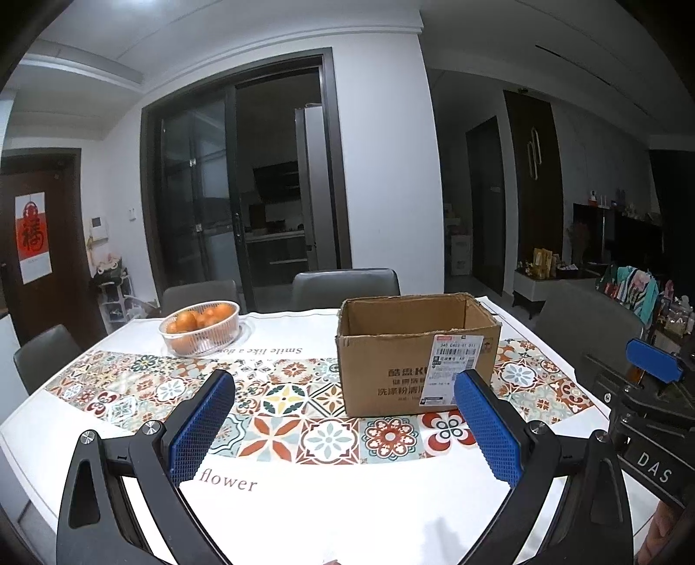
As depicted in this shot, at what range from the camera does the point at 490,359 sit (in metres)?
0.339

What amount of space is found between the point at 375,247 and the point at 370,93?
989 millimetres

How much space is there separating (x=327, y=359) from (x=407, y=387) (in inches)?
9.85

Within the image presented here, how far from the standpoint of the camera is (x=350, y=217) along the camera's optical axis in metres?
1.546

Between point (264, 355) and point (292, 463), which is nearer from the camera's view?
point (292, 463)

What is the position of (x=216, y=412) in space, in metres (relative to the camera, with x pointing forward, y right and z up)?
(0.091, -0.051, -0.046)

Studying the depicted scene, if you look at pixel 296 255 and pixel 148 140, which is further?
pixel 296 255

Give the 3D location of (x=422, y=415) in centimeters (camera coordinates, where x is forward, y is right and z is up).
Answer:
(38.1, 12.4, -18.9)

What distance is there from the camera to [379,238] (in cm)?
157.6

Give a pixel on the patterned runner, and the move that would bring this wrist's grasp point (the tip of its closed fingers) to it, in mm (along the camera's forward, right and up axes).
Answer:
(278, 400), offset (318, -118, -155)

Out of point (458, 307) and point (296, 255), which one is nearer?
point (458, 307)

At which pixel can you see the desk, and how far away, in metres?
(348, 513), 0.232 metres

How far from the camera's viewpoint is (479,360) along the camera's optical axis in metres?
0.340

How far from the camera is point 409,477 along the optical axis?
27.4 centimetres

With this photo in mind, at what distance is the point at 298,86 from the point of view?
1.919m

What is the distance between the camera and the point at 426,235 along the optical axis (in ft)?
5.105

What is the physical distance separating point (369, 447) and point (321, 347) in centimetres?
32.1

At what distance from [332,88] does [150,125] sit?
1.464m

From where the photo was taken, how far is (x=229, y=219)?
1688 mm
